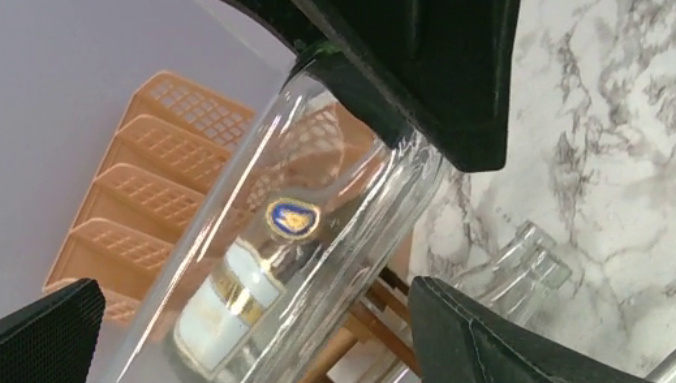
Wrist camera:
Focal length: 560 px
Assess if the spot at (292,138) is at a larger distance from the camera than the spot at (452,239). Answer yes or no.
no

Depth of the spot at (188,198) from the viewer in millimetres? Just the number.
724

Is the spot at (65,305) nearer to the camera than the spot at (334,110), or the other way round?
spot at (65,305)

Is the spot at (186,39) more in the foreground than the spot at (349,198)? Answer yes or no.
no

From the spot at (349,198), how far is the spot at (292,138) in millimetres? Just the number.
22

